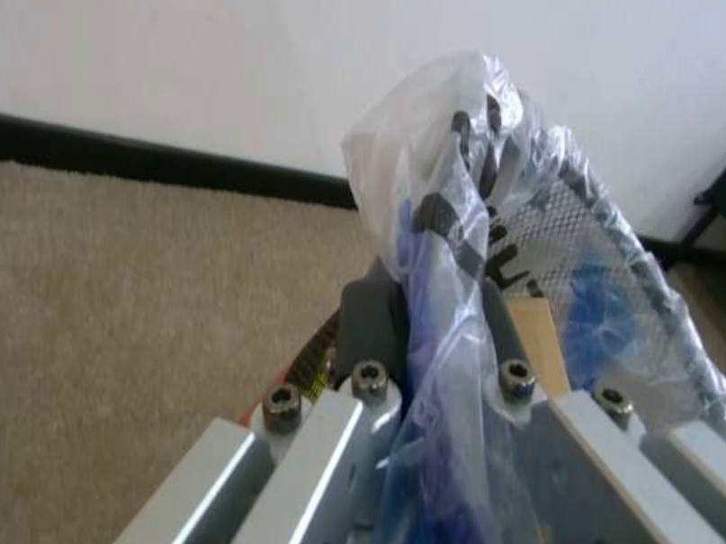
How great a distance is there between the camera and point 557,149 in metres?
0.180

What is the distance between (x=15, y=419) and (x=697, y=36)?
1163 millimetres

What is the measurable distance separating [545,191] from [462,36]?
561 mm

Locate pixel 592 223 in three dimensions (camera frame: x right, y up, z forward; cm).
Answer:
(10.6, 1.7, 19.8)

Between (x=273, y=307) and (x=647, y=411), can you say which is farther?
(x=273, y=307)

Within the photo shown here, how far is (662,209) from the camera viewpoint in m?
1.140

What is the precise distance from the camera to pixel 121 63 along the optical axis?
57.1 cm

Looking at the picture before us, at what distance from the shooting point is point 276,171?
72.7 cm

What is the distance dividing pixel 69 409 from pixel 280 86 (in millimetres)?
410

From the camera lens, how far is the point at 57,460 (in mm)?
429

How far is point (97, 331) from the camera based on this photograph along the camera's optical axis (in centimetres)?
51.5

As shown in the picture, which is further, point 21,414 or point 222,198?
point 222,198

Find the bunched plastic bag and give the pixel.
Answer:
(465, 250)

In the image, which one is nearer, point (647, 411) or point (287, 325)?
point (647, 411)

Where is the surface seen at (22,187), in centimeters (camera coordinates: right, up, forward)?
(-44.9, 8.4, 58.1)

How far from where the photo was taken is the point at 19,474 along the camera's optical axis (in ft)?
1.350

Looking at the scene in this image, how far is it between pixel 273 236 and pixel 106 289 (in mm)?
245

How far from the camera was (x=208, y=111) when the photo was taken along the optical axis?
2.106 ft
